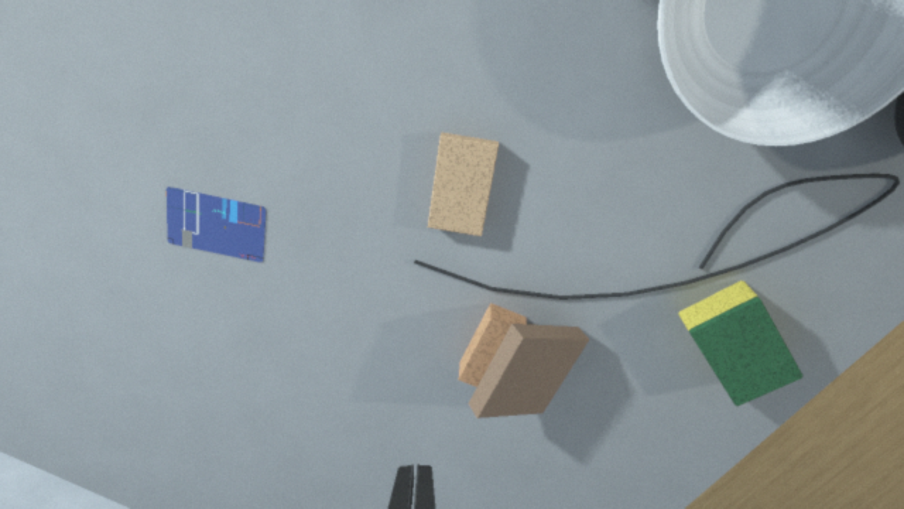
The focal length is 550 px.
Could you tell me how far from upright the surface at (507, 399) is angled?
59°
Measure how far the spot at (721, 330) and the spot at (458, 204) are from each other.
23.8 cm
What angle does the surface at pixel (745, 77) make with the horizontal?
28°
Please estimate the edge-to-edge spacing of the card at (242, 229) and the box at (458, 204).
14.0 cm
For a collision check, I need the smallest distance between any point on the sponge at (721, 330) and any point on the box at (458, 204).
18.8 cm
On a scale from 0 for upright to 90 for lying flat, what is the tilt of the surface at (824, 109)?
35°
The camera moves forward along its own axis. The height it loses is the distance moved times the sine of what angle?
65°
